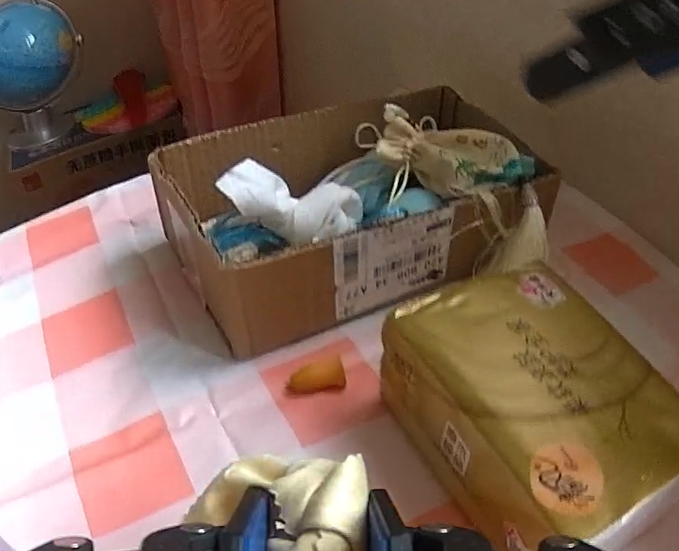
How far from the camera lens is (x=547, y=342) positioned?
9.36 inches

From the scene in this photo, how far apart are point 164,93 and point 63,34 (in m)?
0.24

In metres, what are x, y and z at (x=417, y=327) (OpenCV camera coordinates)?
(0.034, 0.022, 0.246)

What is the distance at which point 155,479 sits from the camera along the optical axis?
254 millimetres

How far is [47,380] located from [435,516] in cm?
22.9

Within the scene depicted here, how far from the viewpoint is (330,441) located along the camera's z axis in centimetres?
27.1

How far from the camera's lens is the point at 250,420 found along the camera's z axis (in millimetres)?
281

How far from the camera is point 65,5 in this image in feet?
3.23

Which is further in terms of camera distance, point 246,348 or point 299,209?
point 299,209

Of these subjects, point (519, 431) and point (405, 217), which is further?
point (405, 217)

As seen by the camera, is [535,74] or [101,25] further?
[101,25]

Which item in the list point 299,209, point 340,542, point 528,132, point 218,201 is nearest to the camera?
point 340,542

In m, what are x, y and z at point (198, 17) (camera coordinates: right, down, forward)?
(-0.199, -0.383, 0.769)

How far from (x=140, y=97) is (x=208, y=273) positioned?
34.80 inches

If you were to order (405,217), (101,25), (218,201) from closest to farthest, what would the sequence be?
(405,217) → (218,201) → (101,25)

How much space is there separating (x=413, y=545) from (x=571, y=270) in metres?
0.31

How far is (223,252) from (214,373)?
3.13 inches

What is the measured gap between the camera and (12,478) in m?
0.25

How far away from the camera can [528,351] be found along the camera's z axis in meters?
0.23

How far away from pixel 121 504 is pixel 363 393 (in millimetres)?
134

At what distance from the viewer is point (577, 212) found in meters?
0.42

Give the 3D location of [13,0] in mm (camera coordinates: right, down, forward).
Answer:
(-581, -534, 856)

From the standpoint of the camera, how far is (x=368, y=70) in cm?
68.9
